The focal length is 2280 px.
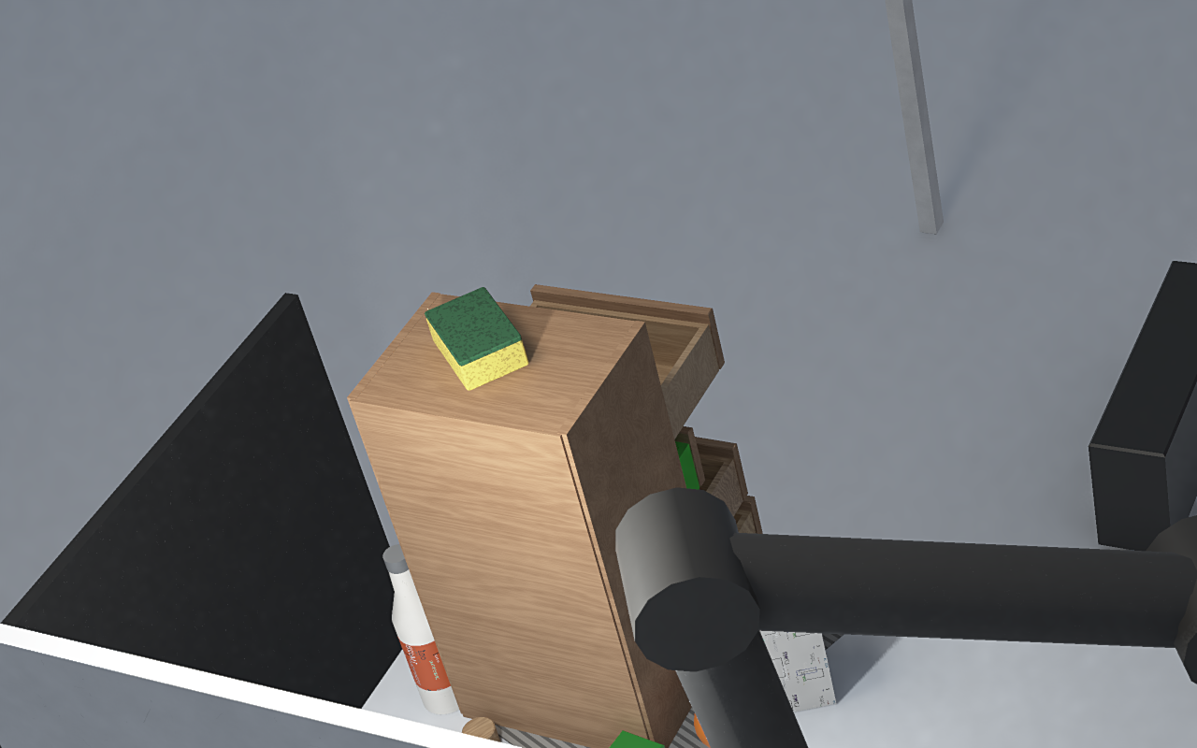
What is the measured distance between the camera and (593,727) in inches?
99.84

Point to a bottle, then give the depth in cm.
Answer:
[417, 638], 257.6 cm

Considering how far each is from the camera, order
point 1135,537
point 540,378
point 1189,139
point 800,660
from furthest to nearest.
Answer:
point 1189,139, point 1135,537, point 800,660, point 540,378

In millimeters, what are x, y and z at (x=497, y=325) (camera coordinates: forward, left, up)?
(2331, 104, 49)

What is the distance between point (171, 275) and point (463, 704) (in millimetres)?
2785

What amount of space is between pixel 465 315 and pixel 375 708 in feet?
1.884

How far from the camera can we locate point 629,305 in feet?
8.411

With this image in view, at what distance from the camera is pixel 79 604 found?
2.594 m

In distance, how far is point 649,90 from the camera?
540.7 cm

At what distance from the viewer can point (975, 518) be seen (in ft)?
13.280

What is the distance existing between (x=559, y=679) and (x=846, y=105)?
2.899 metres

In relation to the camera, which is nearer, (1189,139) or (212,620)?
(212,620)

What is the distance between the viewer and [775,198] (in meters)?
4.948

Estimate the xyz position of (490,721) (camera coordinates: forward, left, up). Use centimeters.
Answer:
(258.1, 12.2, -39.3)

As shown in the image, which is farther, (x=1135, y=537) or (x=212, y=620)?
(x=1135, y=537)

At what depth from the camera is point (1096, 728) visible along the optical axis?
2.434 metres

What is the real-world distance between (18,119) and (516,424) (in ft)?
13.210

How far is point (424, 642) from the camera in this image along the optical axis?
2.581 metres
